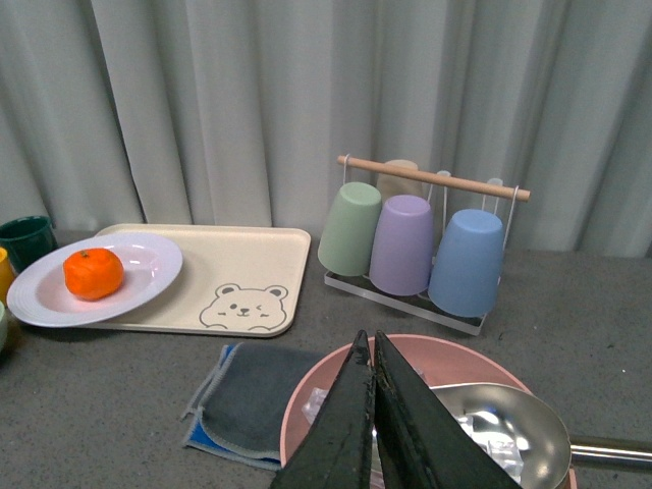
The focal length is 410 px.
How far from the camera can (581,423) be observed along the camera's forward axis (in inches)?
16.00

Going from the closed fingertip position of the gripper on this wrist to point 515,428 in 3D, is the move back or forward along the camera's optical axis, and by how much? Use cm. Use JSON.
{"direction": "forward", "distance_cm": 18.9}

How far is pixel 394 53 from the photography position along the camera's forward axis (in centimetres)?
59.3

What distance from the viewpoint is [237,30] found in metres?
0.554

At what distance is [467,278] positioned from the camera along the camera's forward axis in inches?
17.48

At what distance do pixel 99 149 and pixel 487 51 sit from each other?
630 millimetres

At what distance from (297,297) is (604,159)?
51.5cm

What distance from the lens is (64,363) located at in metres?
0.477

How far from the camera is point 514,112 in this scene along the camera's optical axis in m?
0.593

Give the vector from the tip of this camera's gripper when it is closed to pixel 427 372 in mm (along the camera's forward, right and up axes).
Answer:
(272, 85, -91)

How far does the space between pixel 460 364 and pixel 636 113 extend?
1.703ft

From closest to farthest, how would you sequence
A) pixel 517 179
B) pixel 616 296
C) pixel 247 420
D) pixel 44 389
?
pixel 247 420, pixel 44 389, pixel 616 296, pixel 517 179

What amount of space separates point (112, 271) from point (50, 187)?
316 mm

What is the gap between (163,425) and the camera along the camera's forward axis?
405 millimetres

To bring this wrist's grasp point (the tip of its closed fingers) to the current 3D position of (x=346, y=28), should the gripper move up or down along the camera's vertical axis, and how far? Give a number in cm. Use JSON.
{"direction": "up", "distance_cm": 32.3}

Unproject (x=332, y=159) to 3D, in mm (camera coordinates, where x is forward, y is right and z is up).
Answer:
(642, 10, 143)

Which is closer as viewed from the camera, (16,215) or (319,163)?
(319,163)

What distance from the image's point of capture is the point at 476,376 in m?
0.348

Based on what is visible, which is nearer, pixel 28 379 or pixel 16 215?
pixel 28 379

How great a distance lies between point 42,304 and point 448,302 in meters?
0.528

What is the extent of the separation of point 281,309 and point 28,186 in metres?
0.546

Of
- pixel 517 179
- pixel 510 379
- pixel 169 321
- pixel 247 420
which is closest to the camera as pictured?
pixel 510 379

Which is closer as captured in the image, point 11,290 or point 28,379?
point 28,379

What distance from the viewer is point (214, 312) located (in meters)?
0.556

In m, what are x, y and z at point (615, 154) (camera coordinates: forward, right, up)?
(0.637, 0.459, 0.151)

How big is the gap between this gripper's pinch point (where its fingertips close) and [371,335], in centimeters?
42.8

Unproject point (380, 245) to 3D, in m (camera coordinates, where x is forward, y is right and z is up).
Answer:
(0.492, 0.065, 0.006)
